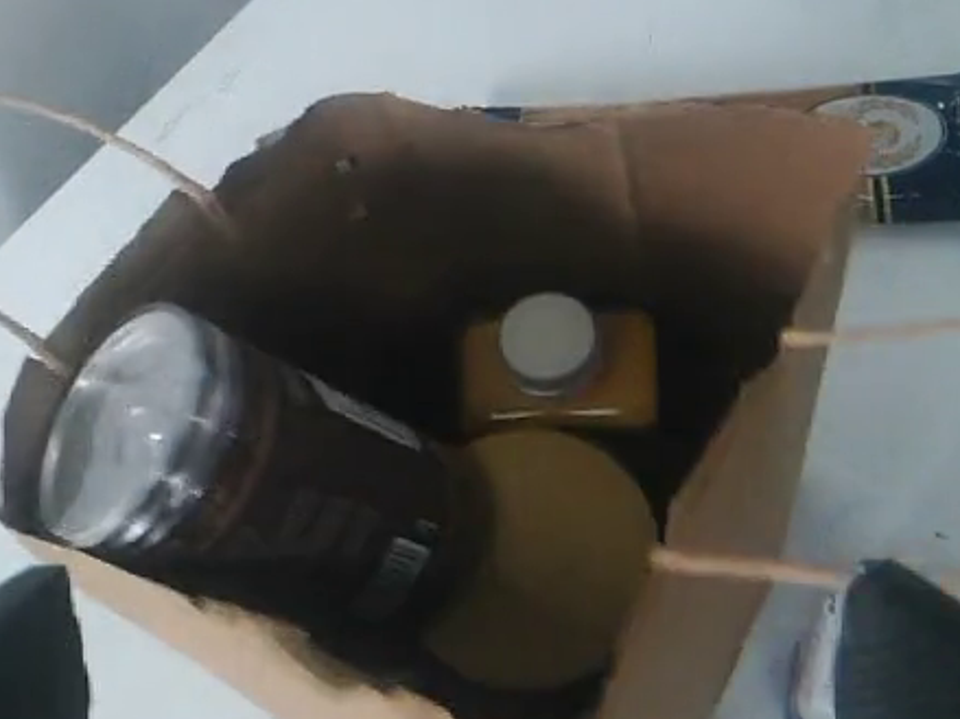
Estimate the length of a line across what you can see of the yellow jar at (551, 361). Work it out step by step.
Actual size ≈ 7.5 cm
Endpoints: (462, 365), (655, 358)
Apparent size = √((655 − 462)² + (365 − 358)²) = 193 px
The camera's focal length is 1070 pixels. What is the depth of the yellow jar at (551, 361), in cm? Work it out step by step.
Distance from the camera = focal length × actual size ÷ apparent size = 1070 × 7.5 ÷ 193 = 41.6 cm
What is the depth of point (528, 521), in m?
0.37
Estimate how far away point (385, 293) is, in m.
0.42
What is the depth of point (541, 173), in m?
0.37
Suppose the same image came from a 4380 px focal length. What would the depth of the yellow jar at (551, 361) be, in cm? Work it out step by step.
Distance from the camera = focal length × actual size ÷ apparent size = 4380 × 7.5 ÷ 193 = 170.2 cm
